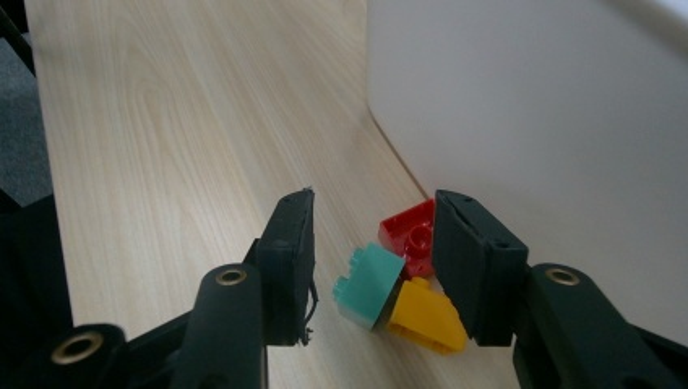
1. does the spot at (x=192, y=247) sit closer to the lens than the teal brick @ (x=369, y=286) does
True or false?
False.
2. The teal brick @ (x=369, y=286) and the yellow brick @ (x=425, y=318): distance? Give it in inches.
1.1 in.
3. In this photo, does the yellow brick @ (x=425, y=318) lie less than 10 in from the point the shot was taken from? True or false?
True.
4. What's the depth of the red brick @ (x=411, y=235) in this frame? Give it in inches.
7.0 in.
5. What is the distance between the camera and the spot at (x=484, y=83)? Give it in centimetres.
11.5 cm.
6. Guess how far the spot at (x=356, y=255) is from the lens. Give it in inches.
6.5 in.
